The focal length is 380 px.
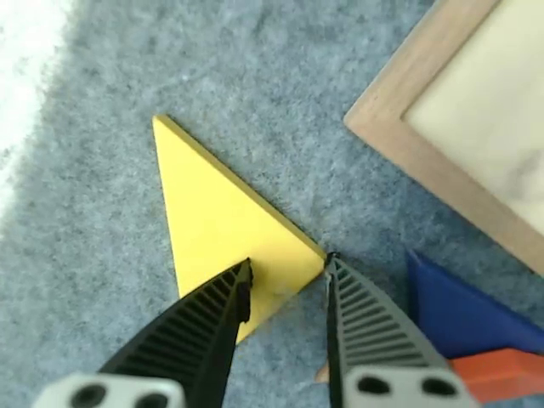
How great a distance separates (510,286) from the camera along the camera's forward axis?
13.1cm

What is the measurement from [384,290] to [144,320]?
82mm

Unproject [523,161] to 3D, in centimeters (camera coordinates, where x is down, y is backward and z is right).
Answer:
(-1.2, -10.9, 7.1)

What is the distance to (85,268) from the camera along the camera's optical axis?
120 millimetres

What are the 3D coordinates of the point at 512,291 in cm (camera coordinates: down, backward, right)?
(3.0, -13.3, 8.3)

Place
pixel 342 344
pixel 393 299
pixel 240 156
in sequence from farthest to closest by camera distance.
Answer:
pixel 393 299, pixel 240 156, pixel 342 344

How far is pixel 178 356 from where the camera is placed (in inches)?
3.38

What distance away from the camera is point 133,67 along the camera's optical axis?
0.095 m

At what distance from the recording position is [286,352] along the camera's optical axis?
140mm

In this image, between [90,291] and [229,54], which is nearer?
[229,54]

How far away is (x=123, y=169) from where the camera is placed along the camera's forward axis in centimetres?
10.6

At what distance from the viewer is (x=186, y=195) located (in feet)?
0.353

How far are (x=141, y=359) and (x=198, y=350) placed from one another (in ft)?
0.041

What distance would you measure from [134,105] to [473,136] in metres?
0.090

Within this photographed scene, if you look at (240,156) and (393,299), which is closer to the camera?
(240,156)

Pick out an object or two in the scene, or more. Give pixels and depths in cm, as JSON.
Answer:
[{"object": "yellow triangle", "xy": [218, 218], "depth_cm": 11.1}]

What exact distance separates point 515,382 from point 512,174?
7.0cm

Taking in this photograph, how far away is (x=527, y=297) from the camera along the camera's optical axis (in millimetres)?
134
